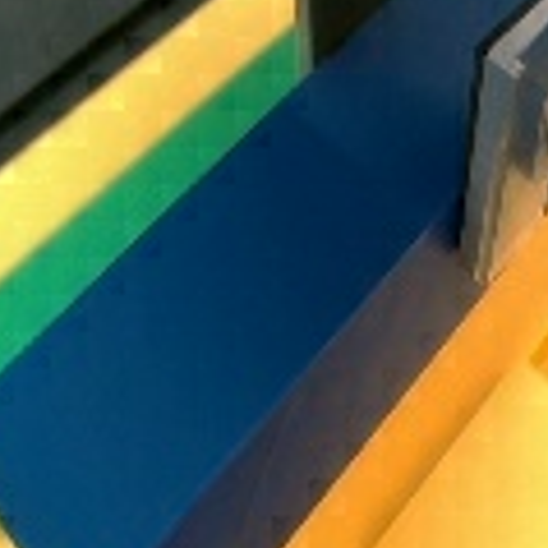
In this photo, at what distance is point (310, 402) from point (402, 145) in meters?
0.04

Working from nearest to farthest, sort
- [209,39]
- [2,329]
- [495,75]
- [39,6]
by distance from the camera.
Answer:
[495,75] → [2,329] → [209,39] → [39,6]

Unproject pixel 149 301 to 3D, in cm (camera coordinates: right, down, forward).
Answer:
(-2.0, 0.3, 12.2)

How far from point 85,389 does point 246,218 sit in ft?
0.11

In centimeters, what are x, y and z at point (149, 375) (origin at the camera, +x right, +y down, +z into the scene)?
(-1.9, 1.2, 11.6)

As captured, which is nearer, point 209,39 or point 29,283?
point 29,283

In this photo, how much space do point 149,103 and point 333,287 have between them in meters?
0.18

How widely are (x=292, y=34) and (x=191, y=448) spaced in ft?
0.53

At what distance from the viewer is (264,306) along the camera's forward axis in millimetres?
120

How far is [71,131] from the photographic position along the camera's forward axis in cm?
28.0

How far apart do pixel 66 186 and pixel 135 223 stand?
59mm

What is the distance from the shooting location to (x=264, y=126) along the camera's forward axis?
0.14 meters

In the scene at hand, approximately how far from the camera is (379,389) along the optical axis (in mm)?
139

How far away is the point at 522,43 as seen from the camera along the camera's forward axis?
104 millimetres

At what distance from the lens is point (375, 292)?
11.9cm

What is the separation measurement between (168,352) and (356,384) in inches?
1.35

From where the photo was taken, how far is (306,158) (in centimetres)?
13.4

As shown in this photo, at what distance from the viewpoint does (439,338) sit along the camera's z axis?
0.15 meters

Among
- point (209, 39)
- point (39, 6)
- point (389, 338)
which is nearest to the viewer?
point (389, 338)

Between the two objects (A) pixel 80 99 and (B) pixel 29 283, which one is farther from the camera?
(A) pixel 80 99

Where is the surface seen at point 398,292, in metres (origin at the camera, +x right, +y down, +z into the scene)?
(0.022, 0.002, 0.125)

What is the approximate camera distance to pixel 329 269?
122 mm

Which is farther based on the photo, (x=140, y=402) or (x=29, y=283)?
(x=29, y=283)
